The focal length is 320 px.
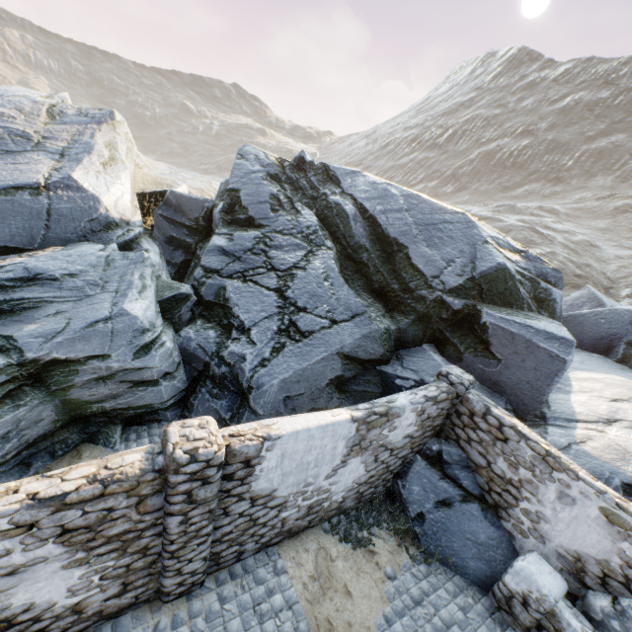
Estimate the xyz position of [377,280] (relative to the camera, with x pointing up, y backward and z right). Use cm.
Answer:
(118, -1061, 207)

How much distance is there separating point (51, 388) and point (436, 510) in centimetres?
865

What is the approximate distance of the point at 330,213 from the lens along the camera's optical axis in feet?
38.6

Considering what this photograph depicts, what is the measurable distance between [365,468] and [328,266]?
5.74m

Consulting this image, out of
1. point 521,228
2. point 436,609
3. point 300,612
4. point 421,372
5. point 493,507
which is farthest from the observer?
point 521,228

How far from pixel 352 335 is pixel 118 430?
615cm

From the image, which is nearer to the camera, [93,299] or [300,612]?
[300,612]

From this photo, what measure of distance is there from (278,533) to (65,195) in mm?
11330

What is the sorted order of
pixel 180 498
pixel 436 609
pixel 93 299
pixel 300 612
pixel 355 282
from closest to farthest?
pixel 180 498
pixel 300 612
pixel 436 609
pixel 93 299
pixel 355 282

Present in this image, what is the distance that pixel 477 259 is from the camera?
33.9ft

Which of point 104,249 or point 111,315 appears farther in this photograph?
point 104,249

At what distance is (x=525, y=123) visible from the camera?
67188 millimetres

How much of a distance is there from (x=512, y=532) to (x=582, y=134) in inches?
3222

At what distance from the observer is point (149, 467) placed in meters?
3.90

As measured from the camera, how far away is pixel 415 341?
971 cm

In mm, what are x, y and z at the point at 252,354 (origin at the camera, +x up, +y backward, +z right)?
(-945, -7852, -1583)

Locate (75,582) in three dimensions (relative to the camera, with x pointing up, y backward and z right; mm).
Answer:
(-3441, -4086, -3109)

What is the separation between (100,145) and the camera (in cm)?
1217

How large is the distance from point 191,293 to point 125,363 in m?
3.62

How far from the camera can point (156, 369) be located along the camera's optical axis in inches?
294

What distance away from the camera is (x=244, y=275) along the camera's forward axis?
9.53m

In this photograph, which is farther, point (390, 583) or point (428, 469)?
point (428, 469)

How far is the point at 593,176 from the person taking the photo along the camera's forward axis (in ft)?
182
